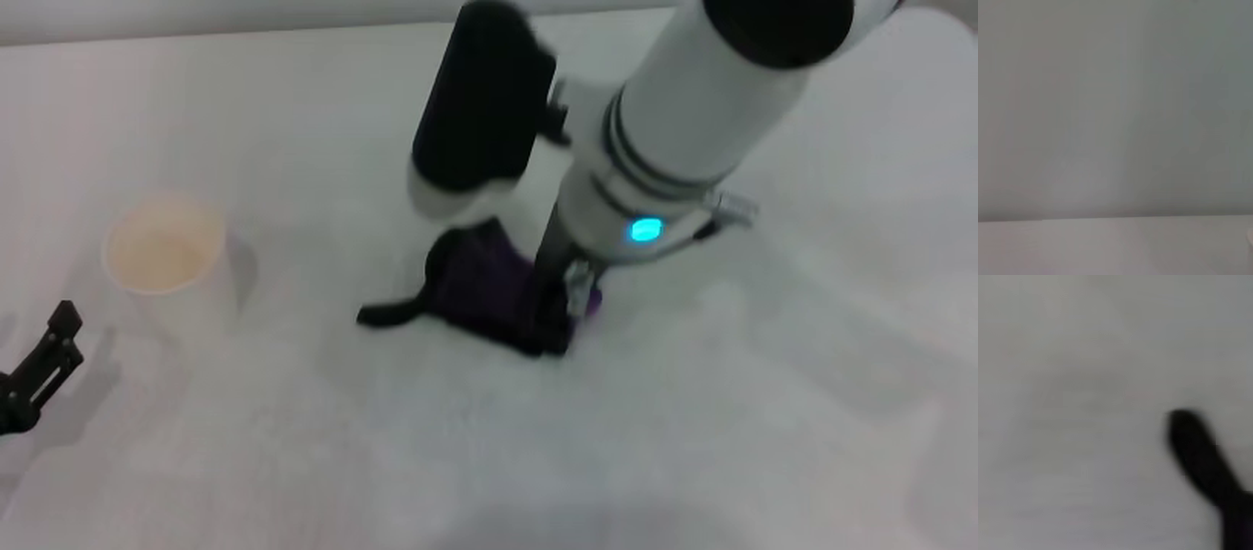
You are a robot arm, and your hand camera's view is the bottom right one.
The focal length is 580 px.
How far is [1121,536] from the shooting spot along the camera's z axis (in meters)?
0.229

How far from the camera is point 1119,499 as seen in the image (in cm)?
23.2

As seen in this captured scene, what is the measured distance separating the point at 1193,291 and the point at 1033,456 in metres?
0.098

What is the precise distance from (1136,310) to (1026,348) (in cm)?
4.9

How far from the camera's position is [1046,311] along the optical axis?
9.64 inches

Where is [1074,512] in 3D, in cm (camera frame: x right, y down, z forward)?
(-1.6, 4.0, 23.0)

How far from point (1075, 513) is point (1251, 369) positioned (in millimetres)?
95

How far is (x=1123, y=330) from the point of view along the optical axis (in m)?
0.245

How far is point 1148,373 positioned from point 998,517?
83 mm

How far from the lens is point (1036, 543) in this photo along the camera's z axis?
0.745 ft

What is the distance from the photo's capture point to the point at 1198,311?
0.249 m

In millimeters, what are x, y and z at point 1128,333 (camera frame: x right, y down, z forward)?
(5, -33, 245)

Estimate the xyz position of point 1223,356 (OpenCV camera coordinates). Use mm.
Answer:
(46, -24, 244)

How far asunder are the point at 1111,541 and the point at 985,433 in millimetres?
66

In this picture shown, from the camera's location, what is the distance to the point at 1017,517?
0.753 ft

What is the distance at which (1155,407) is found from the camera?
0.240 meters

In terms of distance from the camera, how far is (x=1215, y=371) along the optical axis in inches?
9.57

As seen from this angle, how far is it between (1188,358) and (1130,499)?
2.54 inches
